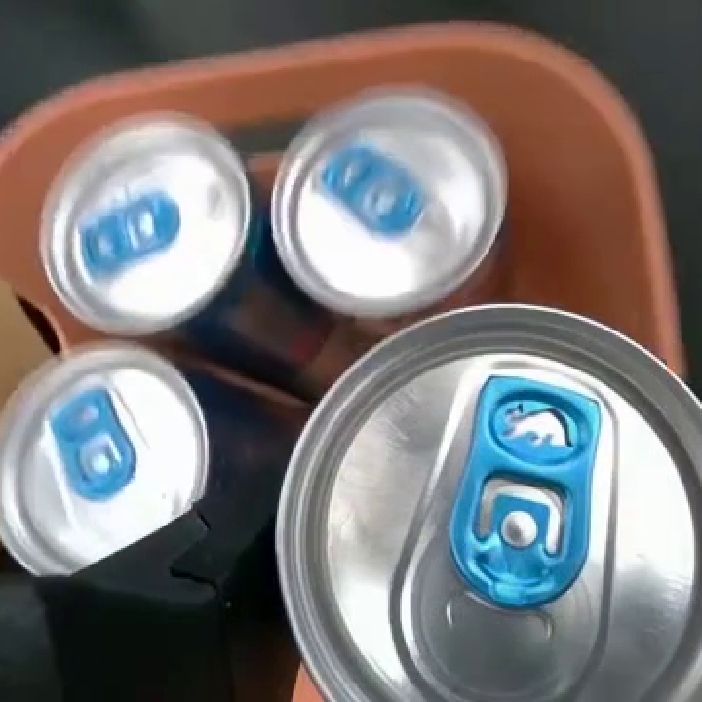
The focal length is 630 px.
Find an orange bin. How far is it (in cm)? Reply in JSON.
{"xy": [587, 246], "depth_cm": 19.3}
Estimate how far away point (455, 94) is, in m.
0.174
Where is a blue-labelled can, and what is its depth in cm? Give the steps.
Location: (158, 256)
Endpoints: (168, 334), (229, 143)
Size in the image = √((229 − 168)² + (334 − 143)²) = 201 px
True size ≈ 4.9 cm
Depth = focal length × true size ÷ size in the image = 630 × 4.9 ÷ 201 = 15.4 cm
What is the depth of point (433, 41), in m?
0.165
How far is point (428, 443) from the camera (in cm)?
7.0
